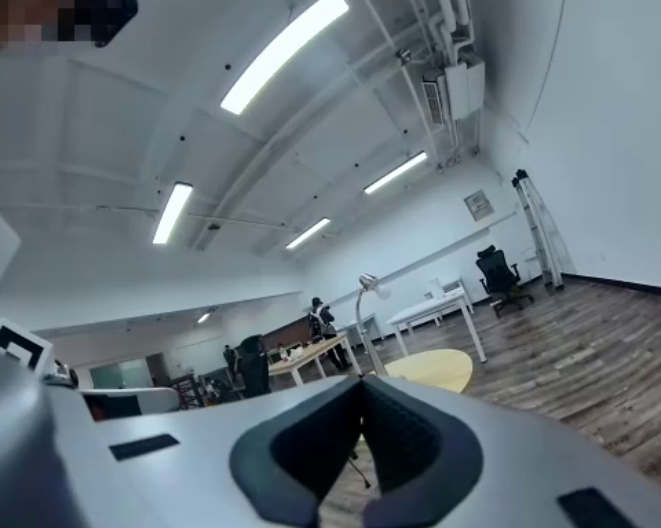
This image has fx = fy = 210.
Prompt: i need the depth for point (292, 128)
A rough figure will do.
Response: about 267 cm

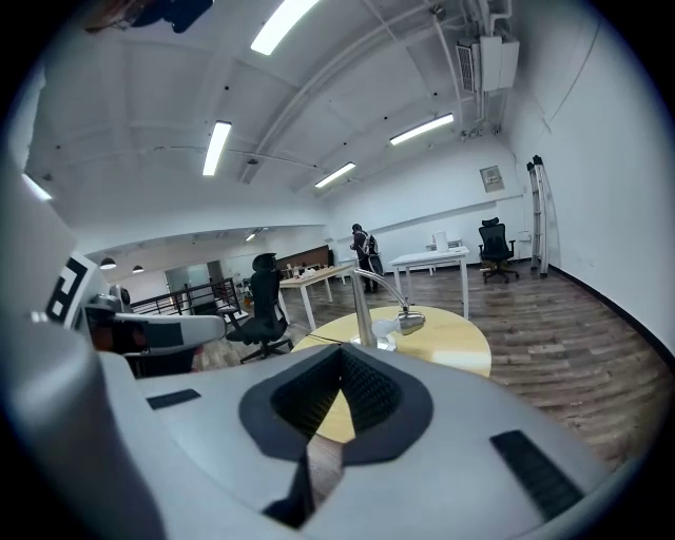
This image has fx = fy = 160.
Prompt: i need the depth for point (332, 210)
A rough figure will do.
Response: about 572 cm

